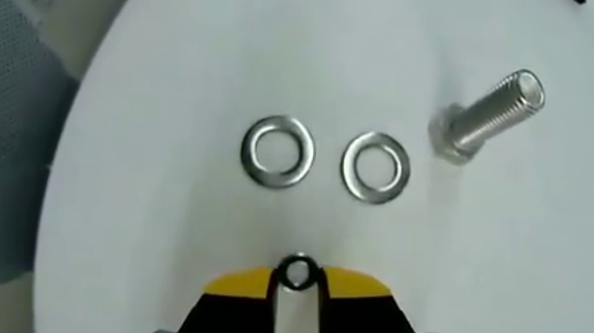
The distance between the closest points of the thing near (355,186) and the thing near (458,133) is 1.8 centimeters.
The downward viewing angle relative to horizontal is 78°.
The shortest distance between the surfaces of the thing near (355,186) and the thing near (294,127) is 1.3 centimeters.
